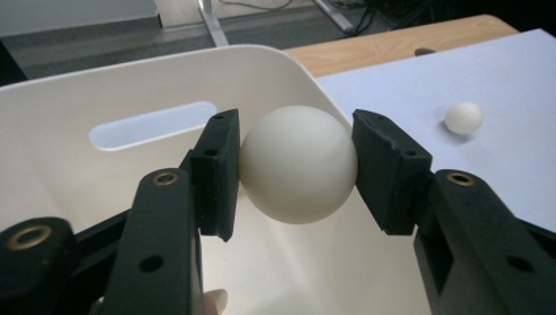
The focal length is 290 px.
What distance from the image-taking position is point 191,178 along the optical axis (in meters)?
0.081

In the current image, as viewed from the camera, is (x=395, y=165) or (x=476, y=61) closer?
(x=395, y=165)

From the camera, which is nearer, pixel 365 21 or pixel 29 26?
pixel 29 26

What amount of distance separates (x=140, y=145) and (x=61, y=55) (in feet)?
5.413

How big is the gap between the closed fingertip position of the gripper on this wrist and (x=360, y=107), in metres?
0.290

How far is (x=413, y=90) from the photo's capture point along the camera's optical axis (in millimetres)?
400

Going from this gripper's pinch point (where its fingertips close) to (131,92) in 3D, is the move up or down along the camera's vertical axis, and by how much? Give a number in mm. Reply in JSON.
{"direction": "up", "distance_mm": 34}

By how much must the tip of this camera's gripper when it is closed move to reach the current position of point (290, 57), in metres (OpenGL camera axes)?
(0.003, 0.056, -0.063)

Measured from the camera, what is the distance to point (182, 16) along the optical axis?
5.687 ft

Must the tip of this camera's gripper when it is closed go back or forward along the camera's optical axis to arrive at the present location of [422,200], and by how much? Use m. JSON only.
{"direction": "back", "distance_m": 0.026}

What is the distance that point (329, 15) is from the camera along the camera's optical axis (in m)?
1.872

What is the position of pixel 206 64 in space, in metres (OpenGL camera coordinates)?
(-0.044, 0.057, -0.176)

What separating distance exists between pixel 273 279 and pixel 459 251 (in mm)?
200

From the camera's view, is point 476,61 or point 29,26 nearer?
point 476,61

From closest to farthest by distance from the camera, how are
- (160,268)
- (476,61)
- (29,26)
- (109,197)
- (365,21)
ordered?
1. (160,268)
2. (109,197)
3. (476,61)
4. (29,26)
5. (365,21)

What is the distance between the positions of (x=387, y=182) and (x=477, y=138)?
1.146 ft

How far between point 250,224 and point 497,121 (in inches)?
14.11

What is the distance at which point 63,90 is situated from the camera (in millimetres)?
151

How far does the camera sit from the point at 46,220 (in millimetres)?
63

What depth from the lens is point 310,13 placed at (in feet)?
6.231

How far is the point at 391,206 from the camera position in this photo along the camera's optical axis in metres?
0.086

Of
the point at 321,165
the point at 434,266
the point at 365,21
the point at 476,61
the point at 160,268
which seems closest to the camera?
the point at 160,268

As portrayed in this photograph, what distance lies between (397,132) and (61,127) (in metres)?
0.181

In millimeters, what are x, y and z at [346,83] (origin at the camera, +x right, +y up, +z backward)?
(97, 104, -398)

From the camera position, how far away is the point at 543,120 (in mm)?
390

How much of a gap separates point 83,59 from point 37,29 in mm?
313

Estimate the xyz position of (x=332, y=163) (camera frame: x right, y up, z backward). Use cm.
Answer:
(2.0, -0.2, -10.2)
